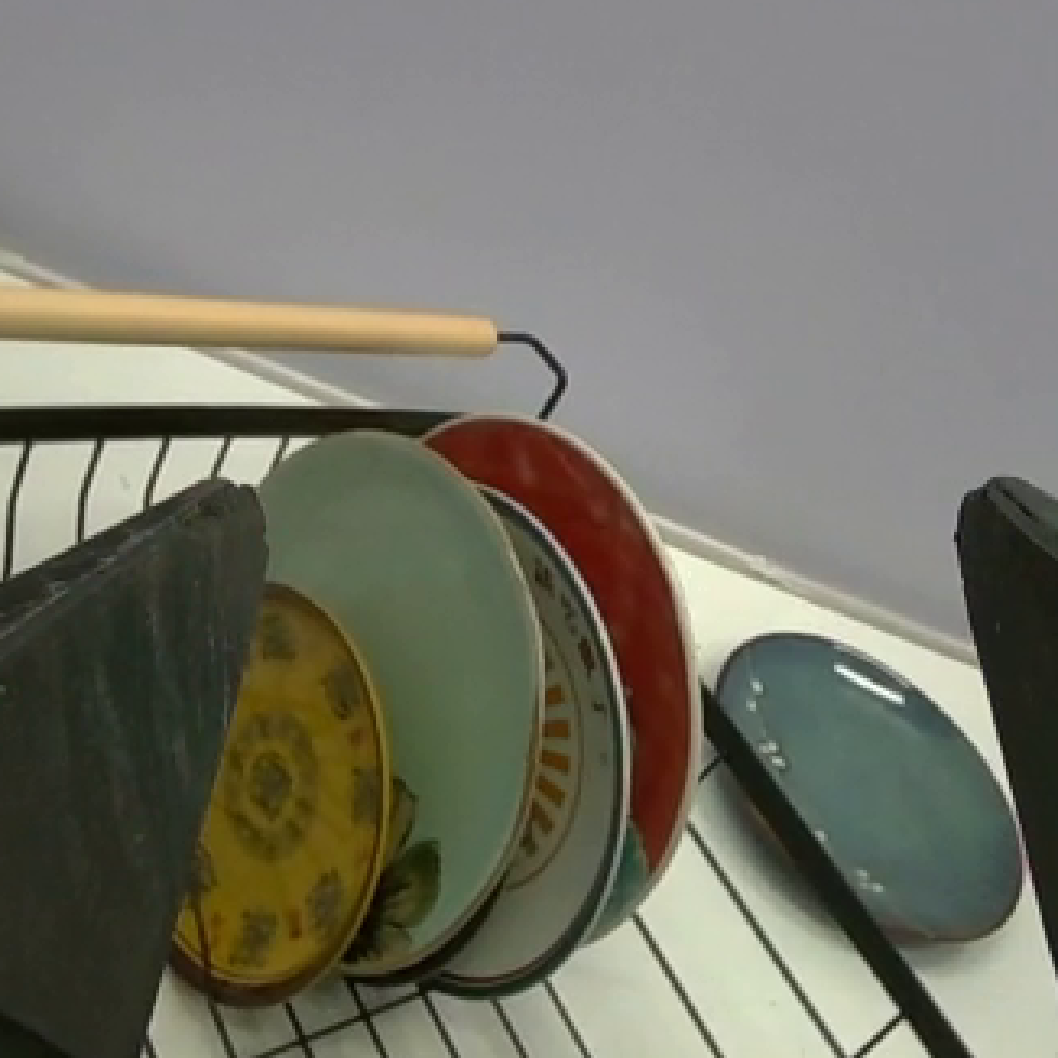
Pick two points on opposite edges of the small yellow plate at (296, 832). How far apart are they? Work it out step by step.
True size ~ 13.0 cm
Edges: (250, 1004), (347, 640)
Size in the image = sqrt((347 - 250)**2 + (1004 - 640)**2) = 377 px
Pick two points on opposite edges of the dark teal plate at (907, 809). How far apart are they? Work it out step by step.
True size ~ 20.7 cm
Edges: (781, 633), (993, 928)
Size in the image = sqrt((993 - 781)**2 + (928 - 633)**2) = 363 px
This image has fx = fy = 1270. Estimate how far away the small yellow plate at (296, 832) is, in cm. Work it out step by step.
Distance from the camera = focal length * true size / size in the image = 1270 * 13.0 / 377 = 43.8 cm
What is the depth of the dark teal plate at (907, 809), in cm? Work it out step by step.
Distance from the camera = focal length * true size / size in the image = 1270 * 20.7 / 363 = 72.4 cm
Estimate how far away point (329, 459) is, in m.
0.50
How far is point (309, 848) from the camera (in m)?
0.45
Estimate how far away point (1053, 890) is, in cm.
12.0
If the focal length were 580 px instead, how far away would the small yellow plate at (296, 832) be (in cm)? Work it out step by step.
Distance from the camera = focal length * true size / size in the image = 580 * 13.0 / 377 = 20.0 cm
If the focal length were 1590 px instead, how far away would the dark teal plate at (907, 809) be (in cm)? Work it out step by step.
Distance from the camera = focal length * true size / size in the image = 1590 * 20.7 / 363 = 90.7 cm
